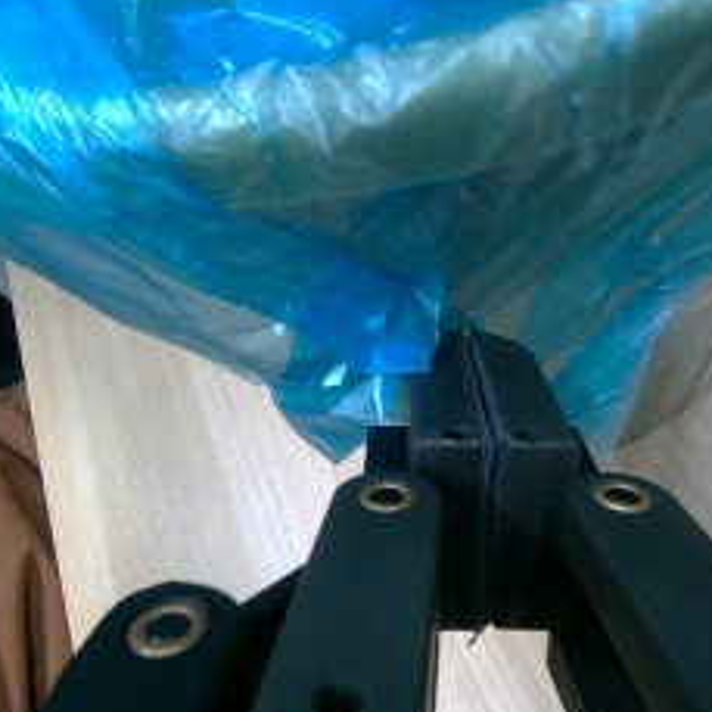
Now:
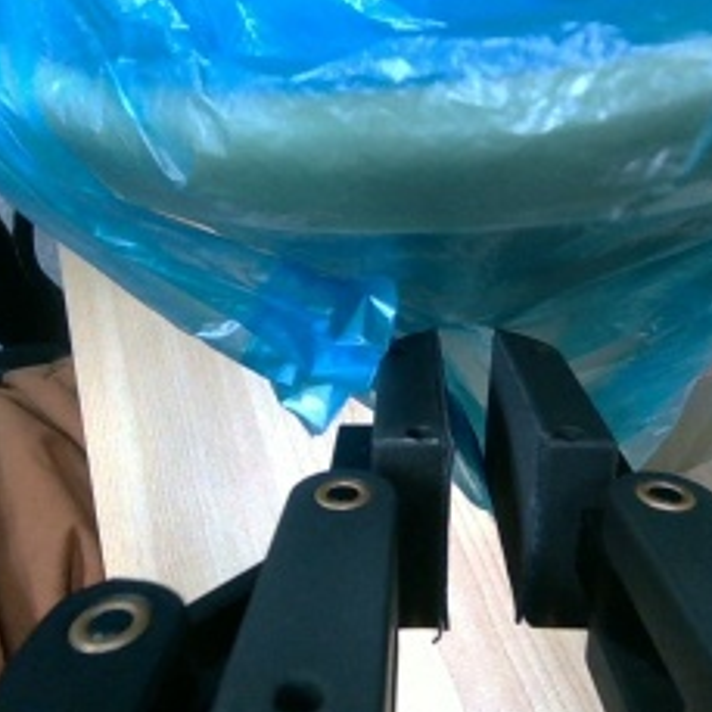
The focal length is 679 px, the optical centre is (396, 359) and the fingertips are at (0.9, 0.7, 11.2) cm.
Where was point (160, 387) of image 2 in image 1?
[112, 404]
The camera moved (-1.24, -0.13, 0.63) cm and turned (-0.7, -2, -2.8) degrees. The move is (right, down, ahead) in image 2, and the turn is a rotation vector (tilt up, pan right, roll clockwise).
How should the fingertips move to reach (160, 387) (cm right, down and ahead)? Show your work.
Same point in image 1: (112, 404)
Lens distortion: small
Corrected for the turn = (112, 404) rotated by (0.7, 2, 2.8) degrees = (138, 382)
Shift in x = 138 - 160 = -22 px
Pixels from centre = 138 - 396 = -258 px
Depth = (focal length * move right - pixels from centre * move ahead) / shift = (679 * (-1.24) - (-258) * 0.63) / (-22) = (-841.96 - (-162.54)) / (-22) = -679.42 / (-22) = 30.9 cm
Right of the camera = (x - centre x) * depth / focal length = (160 - 396) * 30.9 / 679 = -10.7 cm
Down from the camera = (y - centre y) * depth / focal length = (387 - 359) * 30.9 / 679 = 1.3 cm
Offset = (right, down, depth) - fingertips = (-10.7, 1.3, 30.9) - (0.9, 0.7, 11.2) = (-11.6, 0.6, 19.7) cm
Would the fingertips close on that exact spot? no
